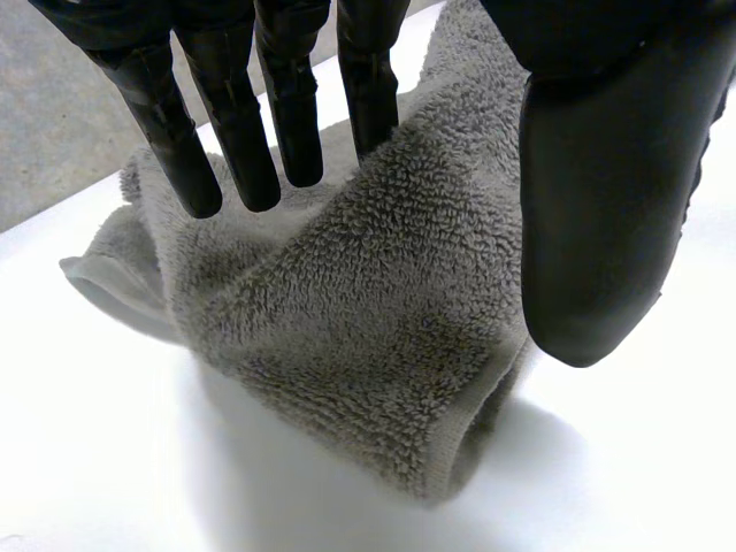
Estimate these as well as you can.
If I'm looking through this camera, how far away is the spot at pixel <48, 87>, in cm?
About 55.9 cm.
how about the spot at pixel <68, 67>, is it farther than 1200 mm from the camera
No.
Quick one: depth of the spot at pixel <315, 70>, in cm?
About 76.7 cm.
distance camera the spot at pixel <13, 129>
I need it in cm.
About 54.7 cm.
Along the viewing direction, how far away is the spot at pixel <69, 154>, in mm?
About 590 mm.
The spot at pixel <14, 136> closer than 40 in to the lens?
Yes.
